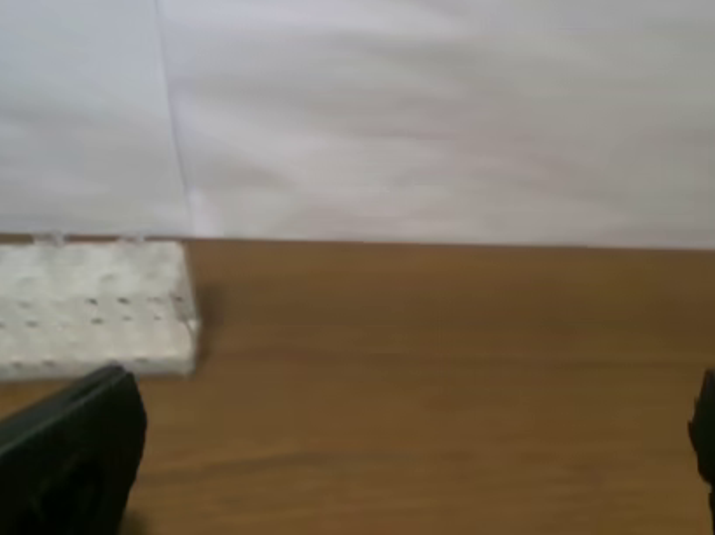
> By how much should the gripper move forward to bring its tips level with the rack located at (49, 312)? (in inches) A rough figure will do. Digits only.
10
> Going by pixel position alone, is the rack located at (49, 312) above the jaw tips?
yes
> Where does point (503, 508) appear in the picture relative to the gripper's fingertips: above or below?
below
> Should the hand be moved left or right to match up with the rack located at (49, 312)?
left
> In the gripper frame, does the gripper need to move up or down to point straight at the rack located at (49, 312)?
down
